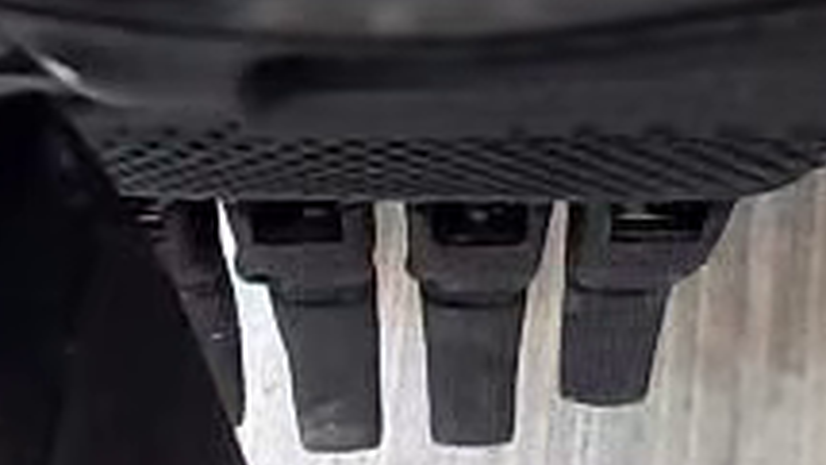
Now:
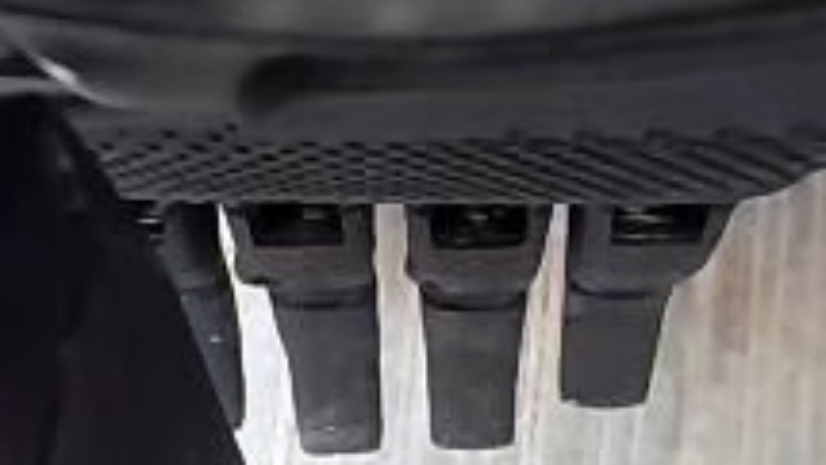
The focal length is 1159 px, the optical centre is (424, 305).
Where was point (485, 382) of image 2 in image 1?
on the gripper
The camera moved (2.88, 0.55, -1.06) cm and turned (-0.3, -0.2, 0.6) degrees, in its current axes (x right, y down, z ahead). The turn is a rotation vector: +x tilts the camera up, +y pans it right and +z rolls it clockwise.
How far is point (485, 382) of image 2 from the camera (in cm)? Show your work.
Same point in image 1: it moves with the camera, so can't triangulate
Depth by eye ~ 17.8 cm
